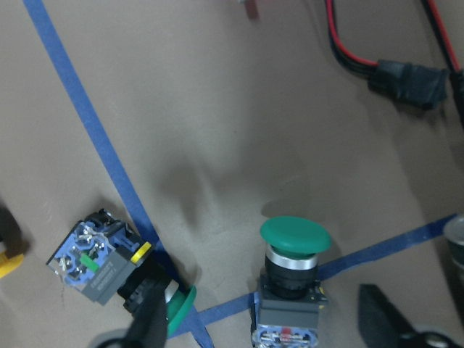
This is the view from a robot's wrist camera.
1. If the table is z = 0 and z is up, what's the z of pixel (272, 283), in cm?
2.3
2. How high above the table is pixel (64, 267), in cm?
2.8
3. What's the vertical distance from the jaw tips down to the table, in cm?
5.0
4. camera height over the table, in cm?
19.7
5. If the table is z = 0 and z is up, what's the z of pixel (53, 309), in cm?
0.0
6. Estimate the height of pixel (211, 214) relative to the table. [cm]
0.0
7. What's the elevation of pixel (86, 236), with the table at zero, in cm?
2.7
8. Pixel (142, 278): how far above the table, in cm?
2.6
